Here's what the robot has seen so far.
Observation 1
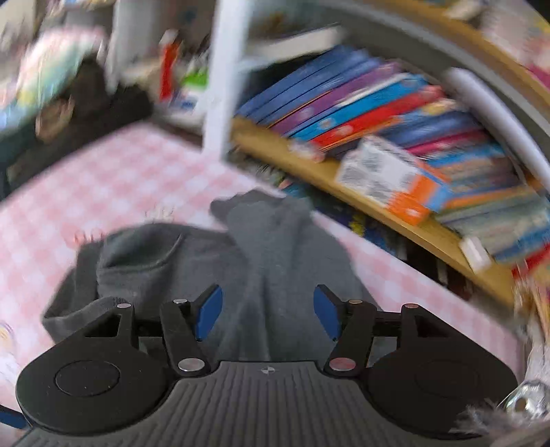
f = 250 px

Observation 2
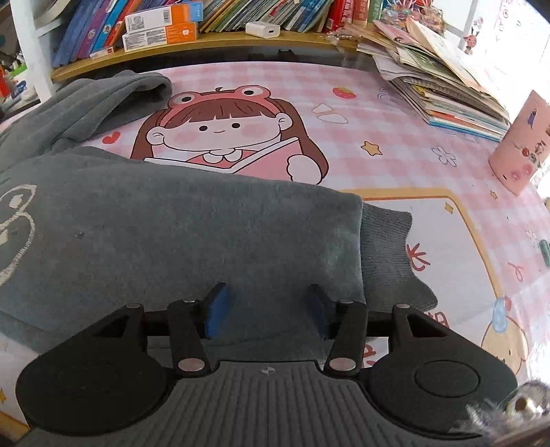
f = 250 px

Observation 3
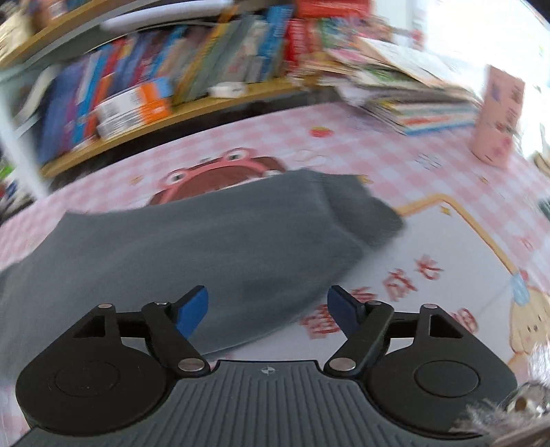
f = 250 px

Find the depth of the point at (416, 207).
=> 0.248 m
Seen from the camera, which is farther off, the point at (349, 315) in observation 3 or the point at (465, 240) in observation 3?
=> the point at (465, 240) in observation 3
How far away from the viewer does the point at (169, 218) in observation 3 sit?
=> 0.254 m
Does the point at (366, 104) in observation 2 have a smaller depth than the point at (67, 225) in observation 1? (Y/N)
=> N
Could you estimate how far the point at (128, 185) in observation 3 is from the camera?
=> 0.355 m
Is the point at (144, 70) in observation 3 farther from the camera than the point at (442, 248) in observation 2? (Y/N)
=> Y
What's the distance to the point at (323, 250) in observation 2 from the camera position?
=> 0.148 m
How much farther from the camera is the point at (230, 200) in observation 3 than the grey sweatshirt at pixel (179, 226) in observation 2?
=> 0.100 m
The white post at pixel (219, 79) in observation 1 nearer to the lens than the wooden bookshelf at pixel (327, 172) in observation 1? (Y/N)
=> Y
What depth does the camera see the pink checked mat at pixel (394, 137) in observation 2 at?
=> 0.283 m
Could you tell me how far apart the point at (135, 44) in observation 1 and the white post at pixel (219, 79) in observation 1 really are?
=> 0.422 m
